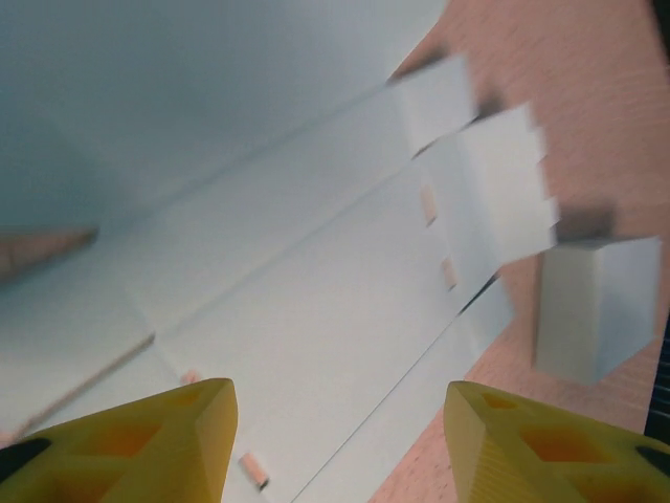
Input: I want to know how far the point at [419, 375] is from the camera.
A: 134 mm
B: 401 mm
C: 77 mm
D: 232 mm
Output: D
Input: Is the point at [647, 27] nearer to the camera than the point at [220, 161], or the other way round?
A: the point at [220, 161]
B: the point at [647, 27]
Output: A
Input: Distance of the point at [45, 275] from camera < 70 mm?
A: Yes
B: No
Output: B
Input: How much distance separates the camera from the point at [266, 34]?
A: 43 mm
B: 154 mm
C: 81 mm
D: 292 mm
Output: B
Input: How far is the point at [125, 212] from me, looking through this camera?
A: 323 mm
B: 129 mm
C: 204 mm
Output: B
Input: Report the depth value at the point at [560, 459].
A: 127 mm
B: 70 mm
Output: B
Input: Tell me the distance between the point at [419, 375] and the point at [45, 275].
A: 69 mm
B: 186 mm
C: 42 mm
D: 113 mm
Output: B
